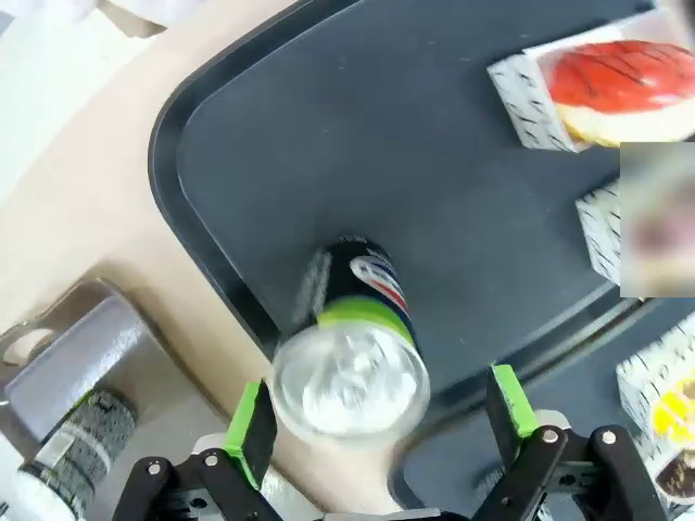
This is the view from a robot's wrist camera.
(1) Check: the spot at (305,424) nearer than 4.8 centimeters to camera?
a) No
b) Yes
Solution: a) No
(2) Where along the depth axis is the can near (365,320), counting from the camera?
a) 12.3 centimeters
b) 7.2 centimeters
Solution: a) 12.3 centimeters
(3) please estimate depth for the spot at (76,442)
a) 136.6 centimeters
b) 71.6 centimeters
c) 37.5 centimeters
d) 19.6 centimeters
Solution: d) 19.6 centimeters
(4) Distance, the can near (365,320) to the spot at (95,401)?
a) 14.3 centimeters
b) 8.4 centimeters
c) 24.3 centimeters
Solution: c) 24.3 centimeters
(5) distance from camera to the spot at (48,85)?
a) 34.1 centimeters
b) 11.0 centimeters
c) 19.3 centimeters
d) 60.1 centimeters
Solution: c) 19.3 centimeters
(6) am i right that the spot at (95,401) is further from camera than the spot at (232,163)
a) Yes
b) No
Solution: a) Yes
(7) Estimate the distance from the camera to the spot at (73,179).
a) 21.5 centimeters
b) 42.6 centimeters
c) 84.5 centimeters
d) 10.8 centimeters
Solution: a) 21.5 centimeters
(8) From the viewpoint of this shot, is the spot at (152,421) under 59 centimeters away?
a) Yes
b) No
Solution: a) Yes
